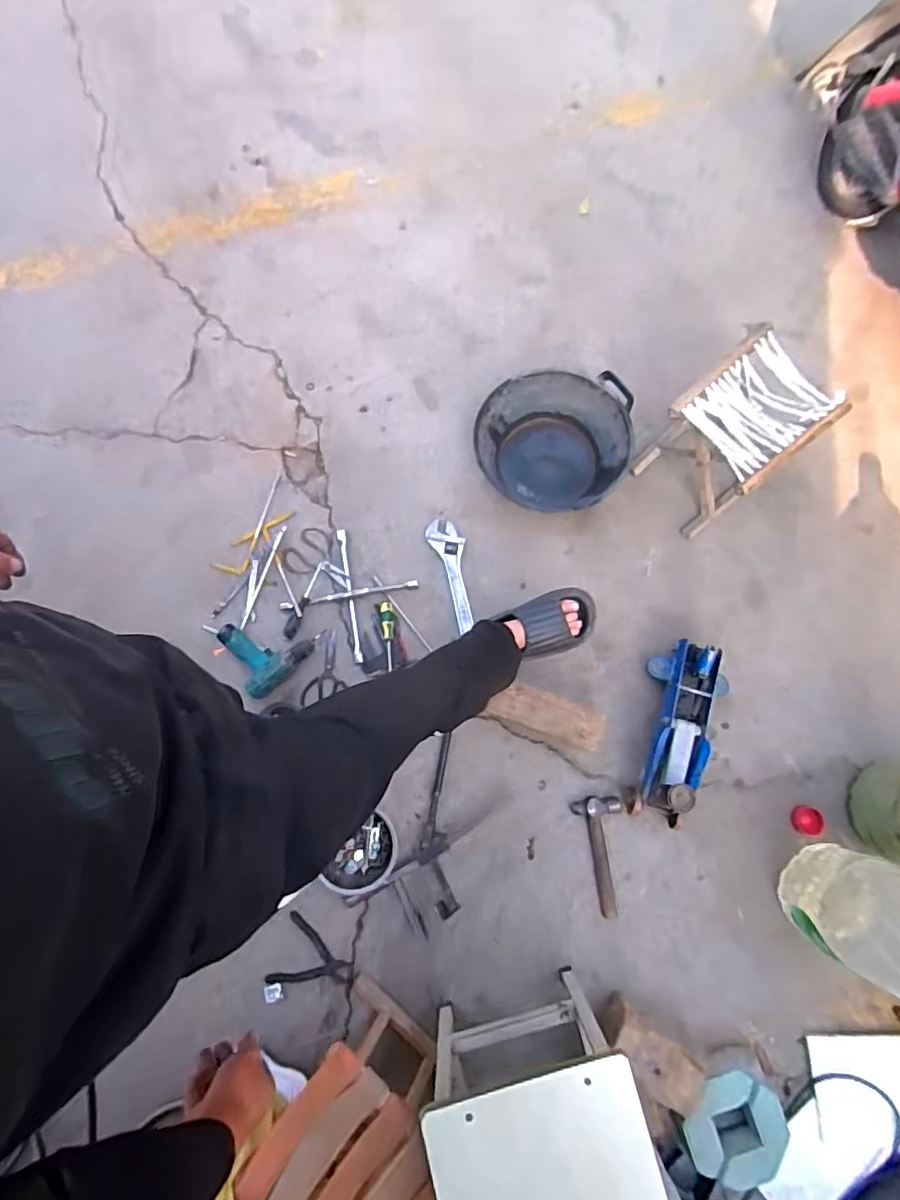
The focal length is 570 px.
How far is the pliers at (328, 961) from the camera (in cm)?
123.4
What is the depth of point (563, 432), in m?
1.33
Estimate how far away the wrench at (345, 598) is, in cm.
137.7
